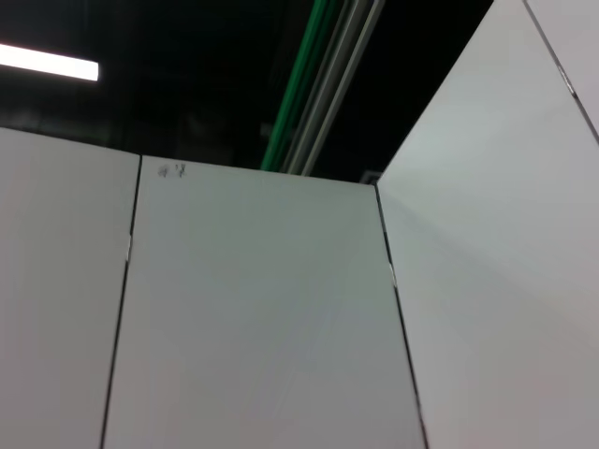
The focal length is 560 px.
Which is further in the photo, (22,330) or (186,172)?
(186,172)

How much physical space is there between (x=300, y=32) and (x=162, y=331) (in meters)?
2.20

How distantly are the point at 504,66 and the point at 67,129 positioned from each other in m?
2.52

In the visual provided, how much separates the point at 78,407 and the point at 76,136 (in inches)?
94.34

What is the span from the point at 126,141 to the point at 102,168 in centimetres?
208.0

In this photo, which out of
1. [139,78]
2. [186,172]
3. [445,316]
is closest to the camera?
[445,316]

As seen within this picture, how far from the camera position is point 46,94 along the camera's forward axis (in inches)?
109.45

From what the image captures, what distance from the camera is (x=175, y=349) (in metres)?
0.71

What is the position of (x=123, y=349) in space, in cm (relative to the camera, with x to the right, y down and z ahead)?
(-21.9, 14.9, 68.7)

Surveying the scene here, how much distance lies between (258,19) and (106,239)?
2.15 meters

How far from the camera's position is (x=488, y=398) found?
2.092ft

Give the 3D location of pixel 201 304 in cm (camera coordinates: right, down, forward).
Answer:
(-13.9, 10.5, 75.7)

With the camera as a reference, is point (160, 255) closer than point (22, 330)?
No

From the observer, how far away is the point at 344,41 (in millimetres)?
2061

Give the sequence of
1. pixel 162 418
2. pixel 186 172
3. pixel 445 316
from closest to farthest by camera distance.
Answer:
pixel 162 418 → pixel 445 316 → pixel 186 172

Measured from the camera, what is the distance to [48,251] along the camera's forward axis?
29.08 inches

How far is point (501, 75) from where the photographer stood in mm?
695

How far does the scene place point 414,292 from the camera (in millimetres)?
834

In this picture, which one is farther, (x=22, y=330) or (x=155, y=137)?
(x=155, y=137)

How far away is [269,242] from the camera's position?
0.86 meters

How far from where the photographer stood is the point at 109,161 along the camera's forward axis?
867 mm

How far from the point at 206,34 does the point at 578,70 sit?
239.9cm

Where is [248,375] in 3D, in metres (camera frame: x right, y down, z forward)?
(-0.071, 0.187, 0.711)
